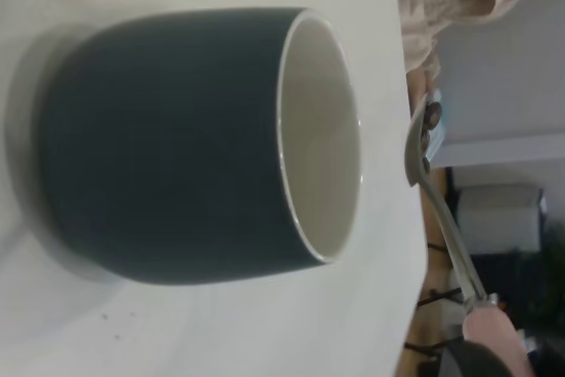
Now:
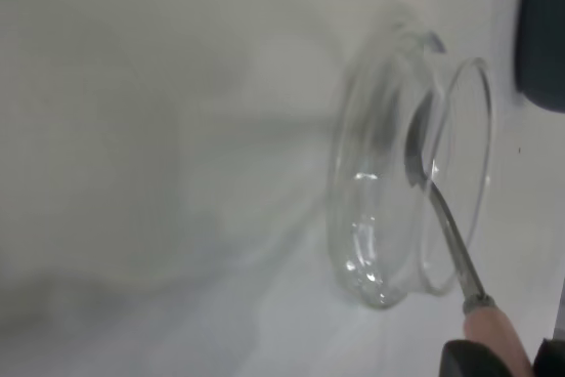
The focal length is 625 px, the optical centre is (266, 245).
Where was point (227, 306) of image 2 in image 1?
out of view
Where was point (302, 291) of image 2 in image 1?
out of view
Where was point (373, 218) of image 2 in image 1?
out of view
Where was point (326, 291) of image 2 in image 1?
out of view
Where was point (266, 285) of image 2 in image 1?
out of view
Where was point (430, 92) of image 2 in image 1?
out of view
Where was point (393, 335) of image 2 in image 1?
out of view
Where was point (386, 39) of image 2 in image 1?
out of view
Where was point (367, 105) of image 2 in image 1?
out of view
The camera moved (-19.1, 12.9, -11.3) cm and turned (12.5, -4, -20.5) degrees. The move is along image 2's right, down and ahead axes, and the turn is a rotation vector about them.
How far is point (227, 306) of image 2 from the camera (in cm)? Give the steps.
In image 1: out of view, so can't triangulate
Depth by eye ≈ 14.5 cm
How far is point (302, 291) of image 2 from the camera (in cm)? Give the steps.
In image 1: out of view, so can't triangulate
Depth by eye ≈ 17.6 cm
